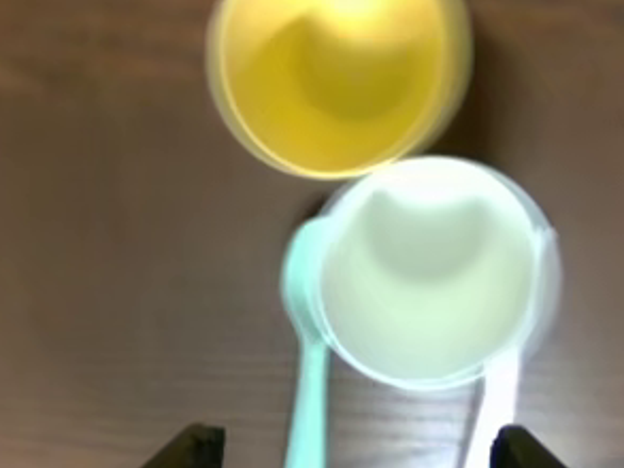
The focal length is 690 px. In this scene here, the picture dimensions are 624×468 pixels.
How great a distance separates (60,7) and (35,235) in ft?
0.33

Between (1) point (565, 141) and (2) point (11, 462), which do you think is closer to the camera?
(1) point (565, 141)

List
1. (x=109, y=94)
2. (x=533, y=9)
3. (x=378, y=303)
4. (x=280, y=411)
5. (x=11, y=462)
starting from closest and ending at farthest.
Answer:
(x=378, y=303)
(x=533, y=9)
(x=109, y=94)
(x=280, y=411)
(x=11, y=462)

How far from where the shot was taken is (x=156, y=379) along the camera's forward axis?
0.33m

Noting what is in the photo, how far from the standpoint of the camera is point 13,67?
0.998 feet

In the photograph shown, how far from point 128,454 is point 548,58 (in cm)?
26.3

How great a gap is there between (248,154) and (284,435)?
13.1 cm

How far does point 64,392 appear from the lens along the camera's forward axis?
0.34 meters

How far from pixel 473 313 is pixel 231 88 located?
0.11m

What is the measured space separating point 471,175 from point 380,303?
53 millimetres

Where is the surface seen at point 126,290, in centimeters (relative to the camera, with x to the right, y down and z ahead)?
(-8.4, 2.6, 32.0)

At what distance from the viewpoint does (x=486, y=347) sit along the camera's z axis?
0.743 feet

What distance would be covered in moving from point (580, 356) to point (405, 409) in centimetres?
8.1

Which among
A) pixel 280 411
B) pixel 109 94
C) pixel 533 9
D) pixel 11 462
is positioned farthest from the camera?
pixel 11 462

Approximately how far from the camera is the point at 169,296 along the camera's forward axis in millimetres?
318

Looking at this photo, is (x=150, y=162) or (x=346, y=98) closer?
(x=346, y=98)

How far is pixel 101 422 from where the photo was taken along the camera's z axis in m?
0.34

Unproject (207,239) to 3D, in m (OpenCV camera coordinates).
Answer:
(-0.046, 0.002, 0.309)

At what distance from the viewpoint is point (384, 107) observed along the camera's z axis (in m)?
0.28

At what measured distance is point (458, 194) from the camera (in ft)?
0.71

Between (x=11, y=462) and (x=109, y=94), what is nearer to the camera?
(x=109, y=94)

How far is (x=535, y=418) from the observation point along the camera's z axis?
307 millimetres

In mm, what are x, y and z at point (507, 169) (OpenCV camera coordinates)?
(82, -27, 286)
